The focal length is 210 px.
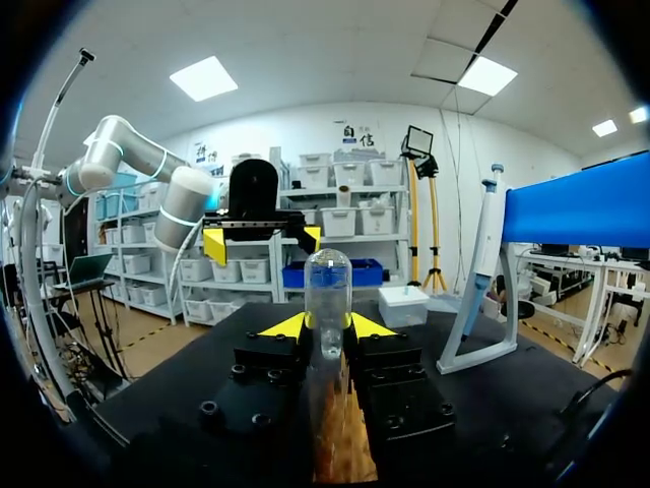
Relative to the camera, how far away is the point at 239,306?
6.042ft

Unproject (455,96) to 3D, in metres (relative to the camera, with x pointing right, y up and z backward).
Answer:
(1.560, 1.761, -1.870)

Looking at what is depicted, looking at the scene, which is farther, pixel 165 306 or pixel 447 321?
pixel 165 306

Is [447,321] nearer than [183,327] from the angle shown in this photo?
Yes

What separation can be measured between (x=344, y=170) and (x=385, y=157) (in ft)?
2.475

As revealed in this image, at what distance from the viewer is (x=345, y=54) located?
1455mm

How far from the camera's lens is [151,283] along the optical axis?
224.3cm

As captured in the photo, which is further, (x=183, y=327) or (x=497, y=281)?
(x=183, y=327)

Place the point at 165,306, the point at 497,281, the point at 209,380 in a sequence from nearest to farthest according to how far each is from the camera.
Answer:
the point at 209,380
the point at 497,281
the point at 165,306

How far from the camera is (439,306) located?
1.542 ft

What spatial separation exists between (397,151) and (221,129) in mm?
2329

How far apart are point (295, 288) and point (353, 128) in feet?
6.218

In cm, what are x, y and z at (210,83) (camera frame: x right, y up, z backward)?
(-125.3, 163.4, -156.2)

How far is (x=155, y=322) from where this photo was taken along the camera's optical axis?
1805 millimetres

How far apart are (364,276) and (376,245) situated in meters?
0.648

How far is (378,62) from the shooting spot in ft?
5.067

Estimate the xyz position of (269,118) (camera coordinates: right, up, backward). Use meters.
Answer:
(-0.764, 1.537, -2.366)

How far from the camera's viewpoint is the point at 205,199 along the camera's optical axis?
1.181 feet

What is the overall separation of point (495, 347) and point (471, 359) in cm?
6.0

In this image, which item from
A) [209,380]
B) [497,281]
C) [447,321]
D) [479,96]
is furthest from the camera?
[479,96]

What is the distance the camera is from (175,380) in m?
0.218

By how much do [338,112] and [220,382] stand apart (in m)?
2.737

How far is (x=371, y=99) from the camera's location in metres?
2.219
